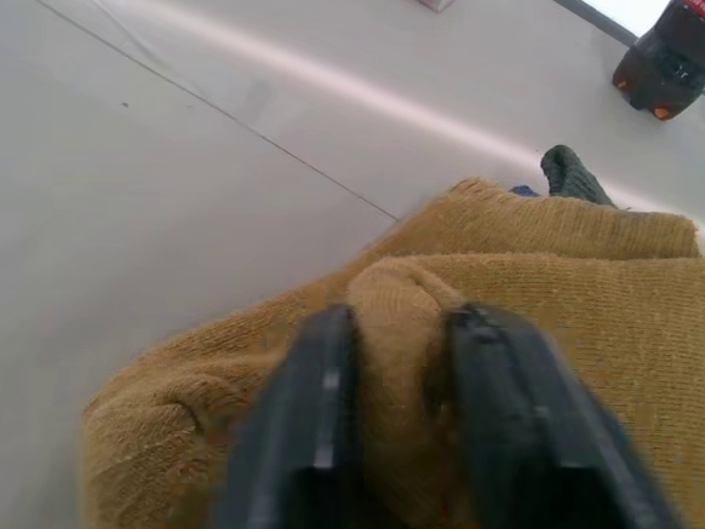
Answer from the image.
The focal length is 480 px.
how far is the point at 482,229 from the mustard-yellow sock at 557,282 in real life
Just about 1.0 inches.
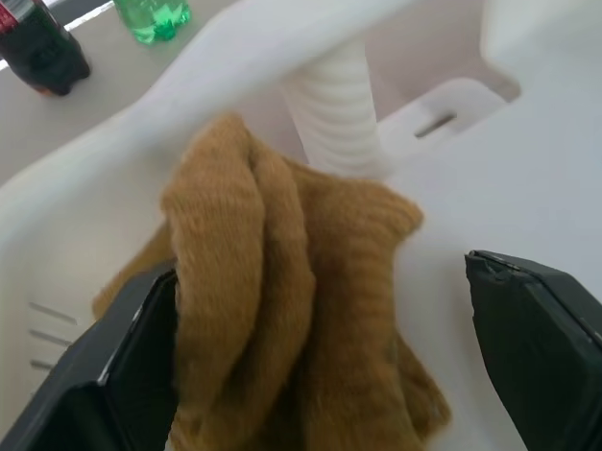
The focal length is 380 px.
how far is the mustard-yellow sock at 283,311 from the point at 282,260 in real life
Just about 0.4 inches.
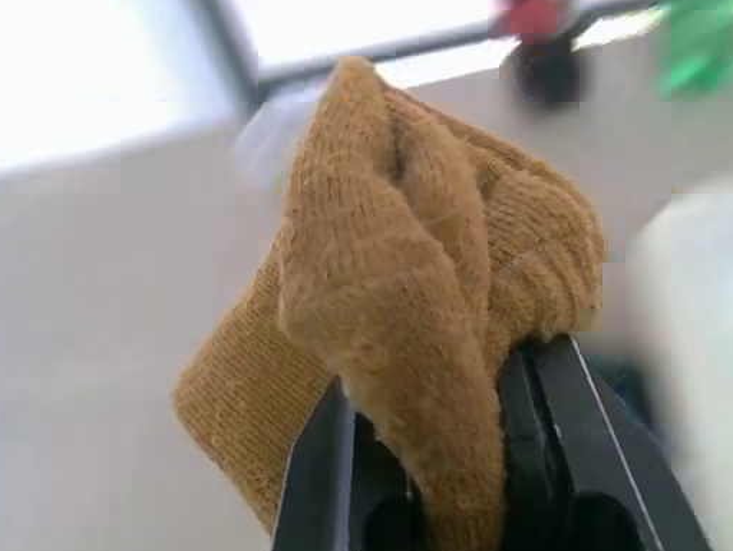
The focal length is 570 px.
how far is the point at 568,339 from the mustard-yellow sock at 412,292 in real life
Just about 1.1 inches.
